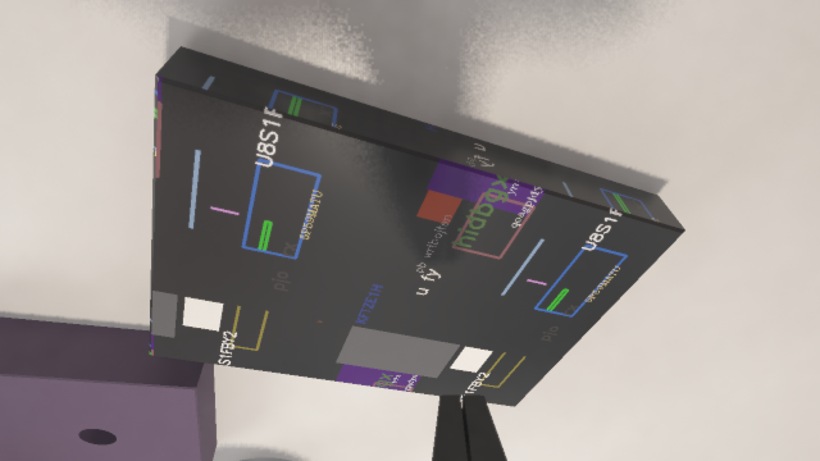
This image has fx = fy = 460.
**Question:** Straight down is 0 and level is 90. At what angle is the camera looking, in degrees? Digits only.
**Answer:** 41

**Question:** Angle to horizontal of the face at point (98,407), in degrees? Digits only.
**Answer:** 0

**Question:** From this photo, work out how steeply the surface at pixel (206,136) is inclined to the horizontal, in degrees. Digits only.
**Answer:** 0

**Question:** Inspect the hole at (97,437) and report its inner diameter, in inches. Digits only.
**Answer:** 0.5

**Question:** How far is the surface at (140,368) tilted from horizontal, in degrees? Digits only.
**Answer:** 90

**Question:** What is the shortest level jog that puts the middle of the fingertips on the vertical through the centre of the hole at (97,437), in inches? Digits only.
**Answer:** 5.7

